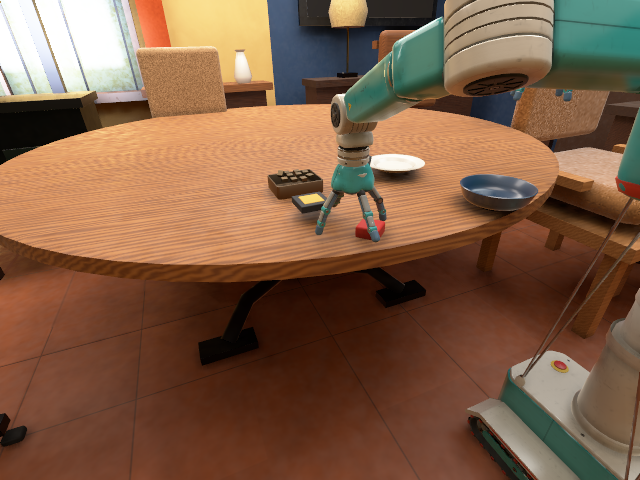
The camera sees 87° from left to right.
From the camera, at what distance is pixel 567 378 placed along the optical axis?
1.012m

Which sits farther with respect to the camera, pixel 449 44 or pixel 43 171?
pixel 43 171

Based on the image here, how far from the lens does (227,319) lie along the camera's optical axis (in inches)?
64.01

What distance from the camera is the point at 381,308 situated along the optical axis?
1666 millimetres

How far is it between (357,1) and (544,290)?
8.956ft

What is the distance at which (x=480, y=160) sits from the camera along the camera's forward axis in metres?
1.144

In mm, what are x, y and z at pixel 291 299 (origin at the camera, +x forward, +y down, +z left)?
(1746, 309, 148)

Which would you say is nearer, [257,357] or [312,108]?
[257,357]

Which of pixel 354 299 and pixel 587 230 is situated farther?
pixel 354 299

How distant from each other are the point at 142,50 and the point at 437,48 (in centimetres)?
222.4

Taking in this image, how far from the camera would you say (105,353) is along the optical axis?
4.783ft

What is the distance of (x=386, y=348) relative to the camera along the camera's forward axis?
1.441 meters

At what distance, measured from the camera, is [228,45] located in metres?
3.142

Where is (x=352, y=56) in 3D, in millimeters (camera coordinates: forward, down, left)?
(3619, -1975, -350)

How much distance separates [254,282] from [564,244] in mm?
1966

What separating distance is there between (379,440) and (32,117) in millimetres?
2730

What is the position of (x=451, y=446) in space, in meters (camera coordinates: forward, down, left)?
(1.078, 0.662, -0.422)

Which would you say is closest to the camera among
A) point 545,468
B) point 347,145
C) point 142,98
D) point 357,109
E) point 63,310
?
point 357,109

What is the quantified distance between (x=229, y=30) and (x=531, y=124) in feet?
9.032

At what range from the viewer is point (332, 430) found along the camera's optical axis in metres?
1.134

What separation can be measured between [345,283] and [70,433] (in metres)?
1.289

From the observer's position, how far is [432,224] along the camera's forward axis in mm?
734

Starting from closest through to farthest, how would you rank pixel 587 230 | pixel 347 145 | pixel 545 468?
pixel 347 145, pixel 545 468, pixel 587 230
